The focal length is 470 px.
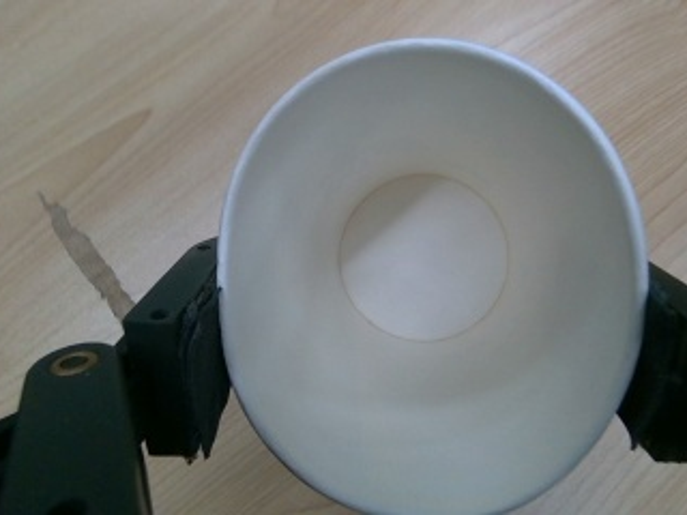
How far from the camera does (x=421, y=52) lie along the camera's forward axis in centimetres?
8.1

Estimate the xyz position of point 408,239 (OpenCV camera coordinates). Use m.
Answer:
(0.019, -0.005, 0.133)

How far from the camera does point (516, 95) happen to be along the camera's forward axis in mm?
83

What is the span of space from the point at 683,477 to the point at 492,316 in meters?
0.118

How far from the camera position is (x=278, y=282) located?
0.324 ft

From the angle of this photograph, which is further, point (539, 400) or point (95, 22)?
point (95, 22)

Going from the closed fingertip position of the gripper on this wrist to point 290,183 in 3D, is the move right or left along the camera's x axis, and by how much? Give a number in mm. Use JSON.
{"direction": "left", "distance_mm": 23}

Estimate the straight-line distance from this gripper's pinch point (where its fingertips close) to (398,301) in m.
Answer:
0.023

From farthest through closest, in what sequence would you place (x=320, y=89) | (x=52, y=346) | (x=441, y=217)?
(x=52, y=346), (x=441, y=217), (x=320, y=89)

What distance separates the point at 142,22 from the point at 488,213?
161 mm

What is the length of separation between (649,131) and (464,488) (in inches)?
6.86

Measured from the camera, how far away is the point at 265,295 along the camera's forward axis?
0.094 metres

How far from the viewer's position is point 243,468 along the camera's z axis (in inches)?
6.60

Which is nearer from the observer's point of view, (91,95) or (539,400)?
(539,400)

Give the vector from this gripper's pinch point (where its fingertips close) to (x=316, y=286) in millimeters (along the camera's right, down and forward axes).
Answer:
(-20, 0, 7)

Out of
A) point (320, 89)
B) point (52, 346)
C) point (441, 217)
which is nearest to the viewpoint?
point (320, 89)

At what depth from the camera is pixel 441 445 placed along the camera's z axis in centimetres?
8.8

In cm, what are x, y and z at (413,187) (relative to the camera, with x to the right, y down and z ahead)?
(1.9, -1.9, 12.8)

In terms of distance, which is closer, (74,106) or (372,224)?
(372,224)

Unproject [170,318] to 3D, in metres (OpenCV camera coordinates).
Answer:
(-0.026, 0.009, 0.070)

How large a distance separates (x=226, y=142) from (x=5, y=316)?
0.341 feet

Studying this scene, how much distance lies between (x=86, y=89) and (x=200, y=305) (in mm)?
153

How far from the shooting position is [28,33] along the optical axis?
7.44 inches

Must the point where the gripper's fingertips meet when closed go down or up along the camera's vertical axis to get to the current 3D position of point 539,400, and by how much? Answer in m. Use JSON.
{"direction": "down", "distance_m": 0.020}

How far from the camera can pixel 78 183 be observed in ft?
0.594

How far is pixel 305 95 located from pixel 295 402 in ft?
0.185

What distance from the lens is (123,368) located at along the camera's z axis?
7.1cm
